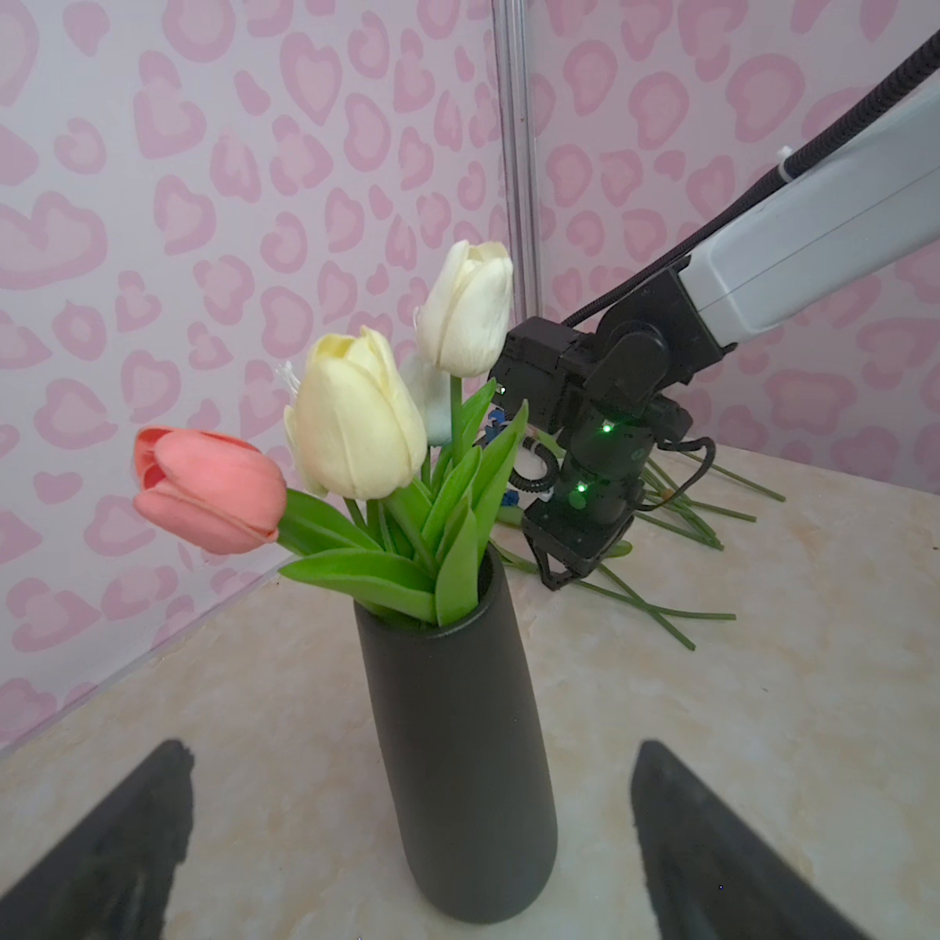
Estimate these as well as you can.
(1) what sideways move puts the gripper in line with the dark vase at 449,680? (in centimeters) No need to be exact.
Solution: right 2
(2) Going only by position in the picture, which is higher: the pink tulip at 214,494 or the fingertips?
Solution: The pink tulip at 214,494
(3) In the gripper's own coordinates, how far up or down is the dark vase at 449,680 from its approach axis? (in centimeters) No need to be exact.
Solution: down 9
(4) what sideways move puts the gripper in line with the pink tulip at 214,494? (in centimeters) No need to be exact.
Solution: left 5
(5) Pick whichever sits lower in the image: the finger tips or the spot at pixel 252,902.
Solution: The spot at pixel 252,902
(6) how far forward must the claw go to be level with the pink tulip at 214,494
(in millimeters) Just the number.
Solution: 68
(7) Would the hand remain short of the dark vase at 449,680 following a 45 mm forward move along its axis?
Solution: Yes
